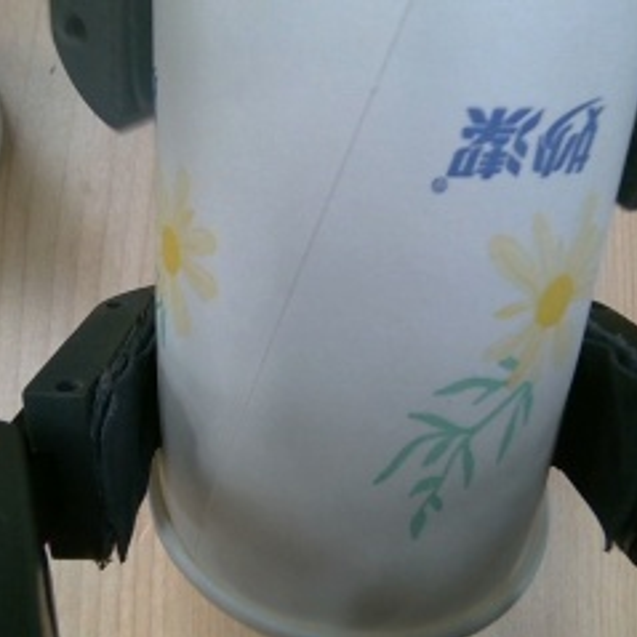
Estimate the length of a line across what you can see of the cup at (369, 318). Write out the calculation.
Real span: about 4.5 cm
Edge pixels: (159, 318), (585, 320)
Span in pixels = sqrt((585 - 159)^2 + (320 - 318)^2) = 426 px
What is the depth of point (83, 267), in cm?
16.7
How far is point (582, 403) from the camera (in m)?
0.08
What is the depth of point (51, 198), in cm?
16.9
